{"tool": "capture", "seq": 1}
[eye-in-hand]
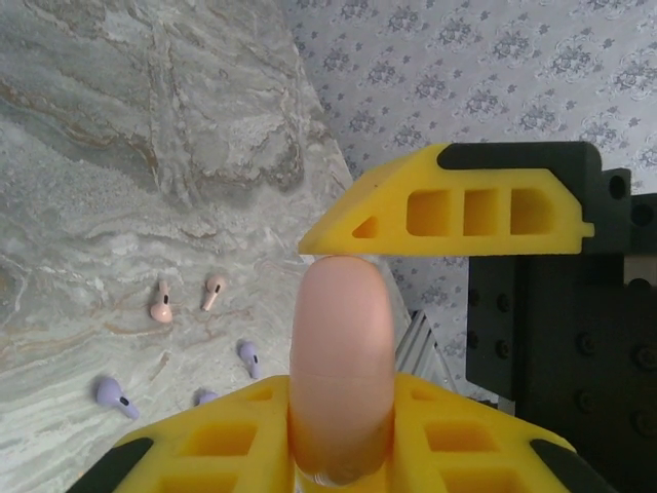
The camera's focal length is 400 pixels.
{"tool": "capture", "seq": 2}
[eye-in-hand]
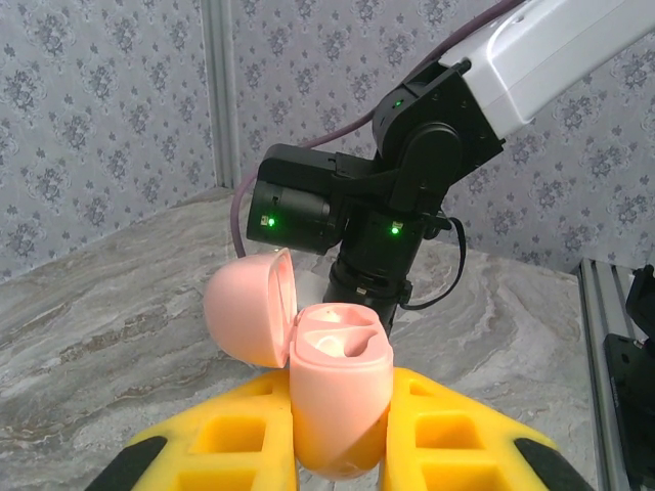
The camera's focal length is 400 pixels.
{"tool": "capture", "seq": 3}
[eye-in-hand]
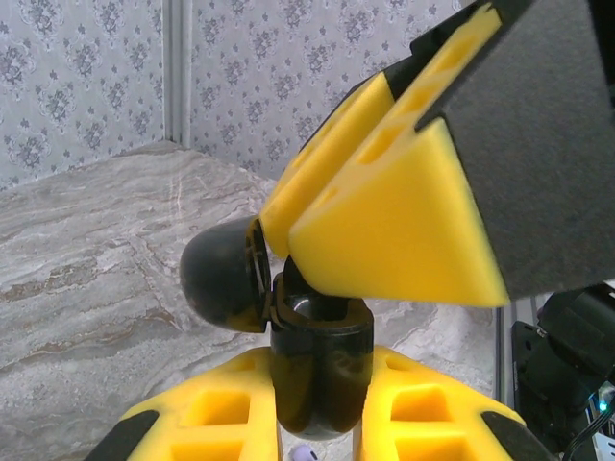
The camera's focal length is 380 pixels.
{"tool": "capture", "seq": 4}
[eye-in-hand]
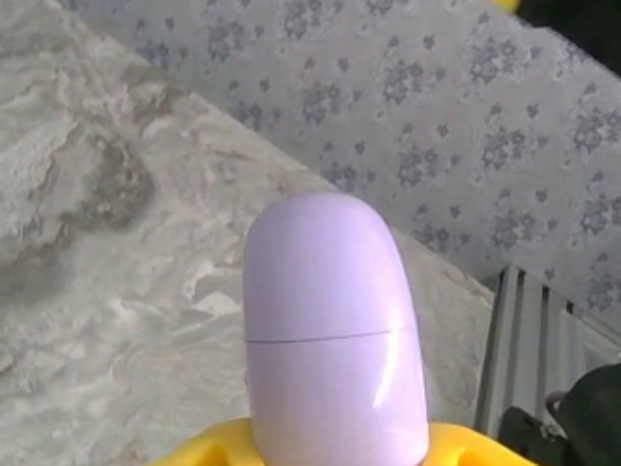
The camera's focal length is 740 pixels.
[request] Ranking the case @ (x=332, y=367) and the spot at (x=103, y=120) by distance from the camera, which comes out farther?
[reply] spot at (x=103, y=120)
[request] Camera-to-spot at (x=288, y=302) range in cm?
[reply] 7.9
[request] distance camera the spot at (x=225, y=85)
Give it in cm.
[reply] 77.2
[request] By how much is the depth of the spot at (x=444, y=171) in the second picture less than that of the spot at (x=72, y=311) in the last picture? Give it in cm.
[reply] 21.0
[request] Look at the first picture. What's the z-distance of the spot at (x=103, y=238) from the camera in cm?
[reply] 28.4
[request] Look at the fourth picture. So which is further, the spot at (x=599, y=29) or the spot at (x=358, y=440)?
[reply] spot at (x=599, y=29)
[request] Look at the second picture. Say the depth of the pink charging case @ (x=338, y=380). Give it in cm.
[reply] 6.8
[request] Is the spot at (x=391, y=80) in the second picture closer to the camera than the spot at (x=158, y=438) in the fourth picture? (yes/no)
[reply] No
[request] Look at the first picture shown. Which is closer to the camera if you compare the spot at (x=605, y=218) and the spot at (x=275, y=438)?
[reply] spot at (x=275, y=438)
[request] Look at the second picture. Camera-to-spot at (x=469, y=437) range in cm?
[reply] 6.8
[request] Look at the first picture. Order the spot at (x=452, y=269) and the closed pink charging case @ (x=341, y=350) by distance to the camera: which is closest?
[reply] closed pink charging case @ (x=341, y=350)
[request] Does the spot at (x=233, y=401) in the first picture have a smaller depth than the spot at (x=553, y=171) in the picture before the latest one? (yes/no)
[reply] No
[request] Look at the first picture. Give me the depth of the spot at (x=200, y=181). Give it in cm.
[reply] 38.5
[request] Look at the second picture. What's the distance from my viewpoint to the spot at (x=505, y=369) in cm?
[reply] 43.9
